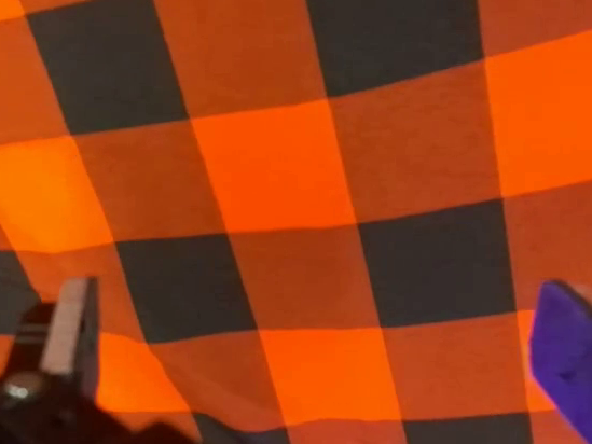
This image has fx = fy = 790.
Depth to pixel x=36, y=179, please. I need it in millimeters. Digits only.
254
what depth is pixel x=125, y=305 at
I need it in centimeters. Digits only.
27.7
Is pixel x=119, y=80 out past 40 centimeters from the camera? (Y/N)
N
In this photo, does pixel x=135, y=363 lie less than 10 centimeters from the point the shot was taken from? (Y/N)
N
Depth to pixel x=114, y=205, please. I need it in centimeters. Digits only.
25.4
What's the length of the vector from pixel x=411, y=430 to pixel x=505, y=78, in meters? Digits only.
0.130
